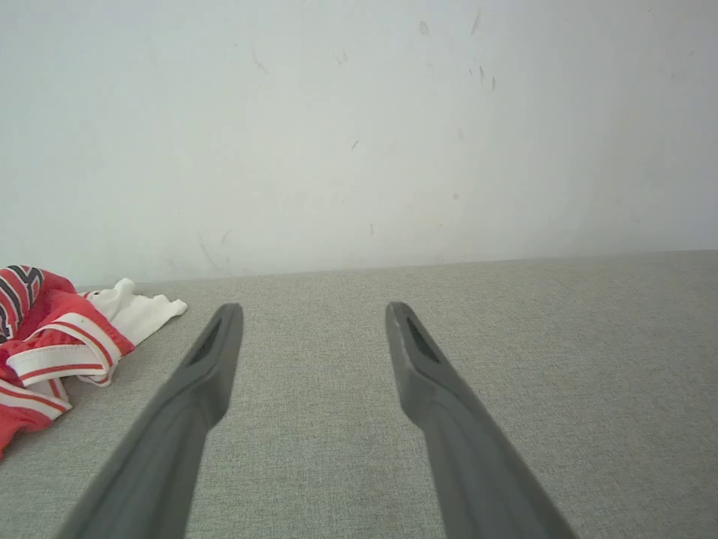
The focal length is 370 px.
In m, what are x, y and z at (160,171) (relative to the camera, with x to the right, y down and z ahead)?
(-0.274, -0.136, 0.482)

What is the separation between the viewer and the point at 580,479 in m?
0.22

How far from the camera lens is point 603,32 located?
1.509 ft

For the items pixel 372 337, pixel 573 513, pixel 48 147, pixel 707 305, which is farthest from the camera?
pixel 48 147

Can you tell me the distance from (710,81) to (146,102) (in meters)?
0.75

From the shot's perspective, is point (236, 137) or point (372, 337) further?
point (236, 137)

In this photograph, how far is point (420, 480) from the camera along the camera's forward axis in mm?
221

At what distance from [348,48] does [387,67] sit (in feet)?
0.17

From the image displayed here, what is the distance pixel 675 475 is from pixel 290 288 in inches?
13.07

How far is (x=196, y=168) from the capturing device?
487mm

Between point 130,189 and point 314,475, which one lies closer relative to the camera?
point 314,475

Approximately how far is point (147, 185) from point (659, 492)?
0.59 metres

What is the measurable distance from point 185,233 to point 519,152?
50.2cm

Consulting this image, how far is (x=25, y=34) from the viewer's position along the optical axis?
0.37m

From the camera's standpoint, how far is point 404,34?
0.43 m

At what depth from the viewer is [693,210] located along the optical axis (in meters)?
0.63

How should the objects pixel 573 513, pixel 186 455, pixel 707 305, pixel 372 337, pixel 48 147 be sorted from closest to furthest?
1. pixel 186 455
2. pixel 573 513
3. pixel 372 337
4. pixel 707 305
5. pixel 48 147

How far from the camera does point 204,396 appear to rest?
7.2 centimetres

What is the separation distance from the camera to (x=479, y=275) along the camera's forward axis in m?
0.43

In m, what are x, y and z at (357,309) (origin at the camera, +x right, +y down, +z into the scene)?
(-0.003, 0.039, 0.364)

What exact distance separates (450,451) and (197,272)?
23.04 inches

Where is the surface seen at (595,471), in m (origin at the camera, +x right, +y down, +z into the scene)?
(0.140, 0.120, 0.228)
